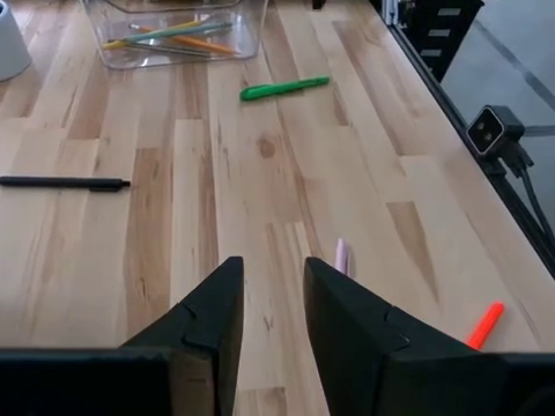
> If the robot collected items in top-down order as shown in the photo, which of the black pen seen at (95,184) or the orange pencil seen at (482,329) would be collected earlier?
the black pen
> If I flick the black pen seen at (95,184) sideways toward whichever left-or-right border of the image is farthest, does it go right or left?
right
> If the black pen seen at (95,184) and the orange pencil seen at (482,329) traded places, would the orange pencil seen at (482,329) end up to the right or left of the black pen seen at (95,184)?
left
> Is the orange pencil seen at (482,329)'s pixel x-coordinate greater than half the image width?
yes
